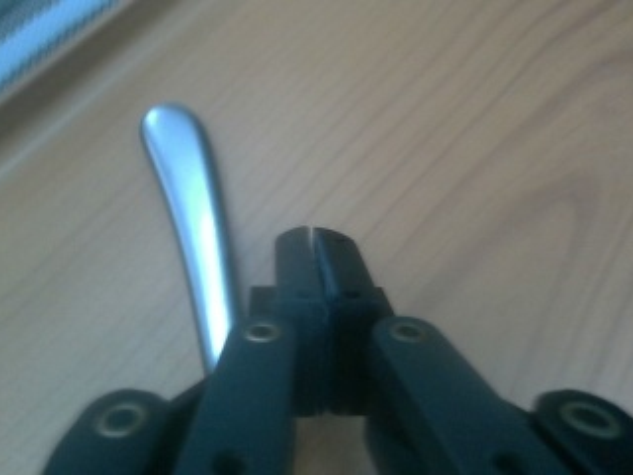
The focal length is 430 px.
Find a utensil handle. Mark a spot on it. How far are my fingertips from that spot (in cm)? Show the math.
Where the fingertips would meet: pixel (305, 266), depth ≈ 11.4 cm
Utensil handle: pixel (190, 212), depth ≈ 12.0 cm
Ahead = object depth - fingertip depth = 12.0 - 11.4 = 0.6 cm
Right of the fingertips ≈ -3.1 cm
Down from the fingertips ≈ -1.4 cm
Distance = sqrt(ahead^2 + right^2 + down^2) = sqrt(0.6^2 + (-3.1)^2 + (-1.4)^2) = 3.5 cm
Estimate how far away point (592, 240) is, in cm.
12.5
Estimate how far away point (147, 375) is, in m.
0.107
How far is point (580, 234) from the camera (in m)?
0.126
